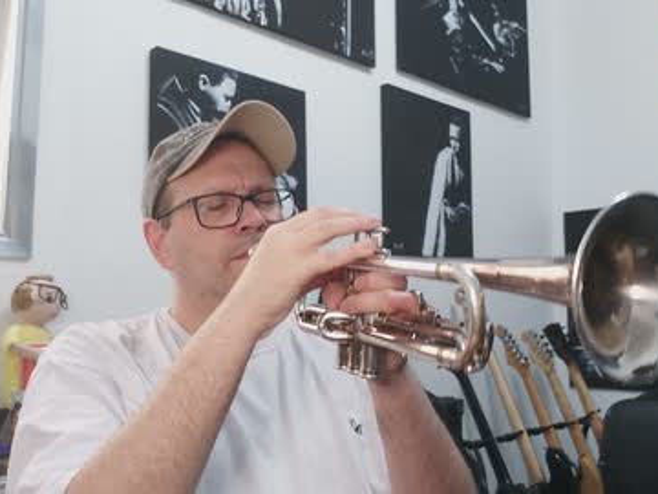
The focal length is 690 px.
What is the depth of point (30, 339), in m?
1.60
